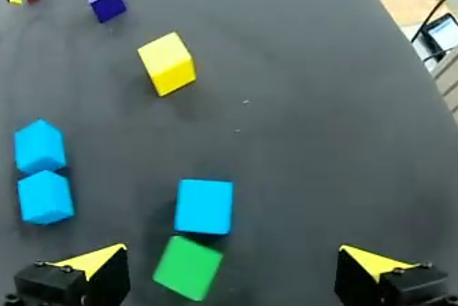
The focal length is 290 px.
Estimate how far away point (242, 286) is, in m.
0.18
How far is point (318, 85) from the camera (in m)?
0.22
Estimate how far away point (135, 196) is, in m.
0.20
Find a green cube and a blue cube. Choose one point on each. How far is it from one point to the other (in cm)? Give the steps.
Green cube: pixel (188, 265), depth: about 15.3 cm
Blue cube: pixel (205, 206), depth: about 16.4 cm
Offset in the image plane: about 3.4 cm
Depth offset = 16.4 - 15.3 = 1.1 cm
Straight-line distance = sqrt(offset in the image plane^2 + depth offset^2) = sqrt(3.4^2 + 1.1^2) = 3.6 cm
